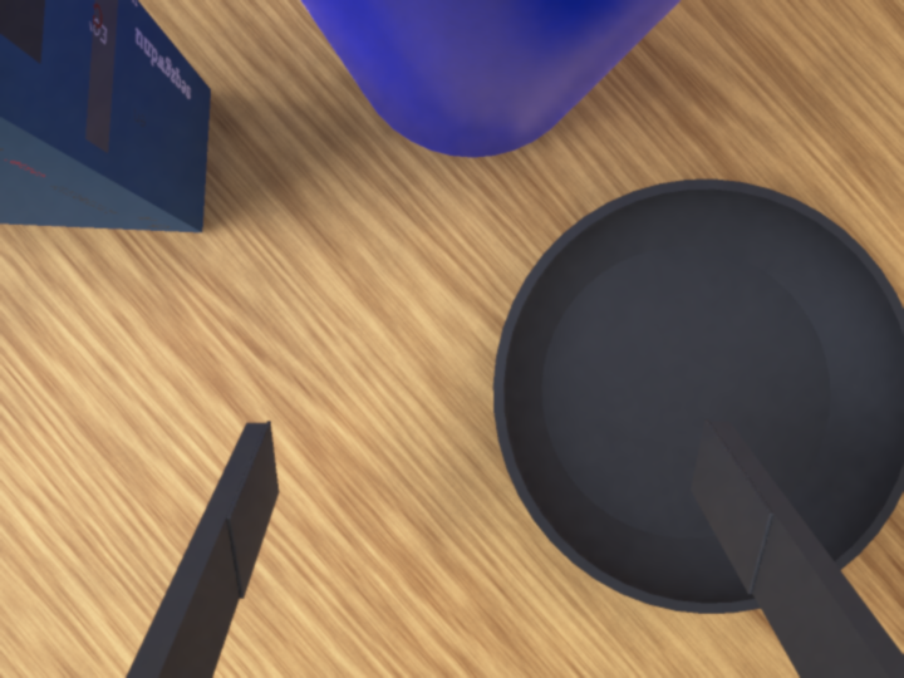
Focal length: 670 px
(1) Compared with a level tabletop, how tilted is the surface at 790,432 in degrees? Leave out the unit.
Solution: 0
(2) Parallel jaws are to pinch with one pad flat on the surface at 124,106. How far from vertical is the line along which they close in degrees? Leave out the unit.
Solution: 90
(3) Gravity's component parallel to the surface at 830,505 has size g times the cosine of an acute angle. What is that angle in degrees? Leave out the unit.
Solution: 46
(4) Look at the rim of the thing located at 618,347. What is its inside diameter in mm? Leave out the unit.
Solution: 90
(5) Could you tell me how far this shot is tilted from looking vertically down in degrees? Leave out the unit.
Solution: 3
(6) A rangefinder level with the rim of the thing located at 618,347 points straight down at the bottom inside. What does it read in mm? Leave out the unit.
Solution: 13
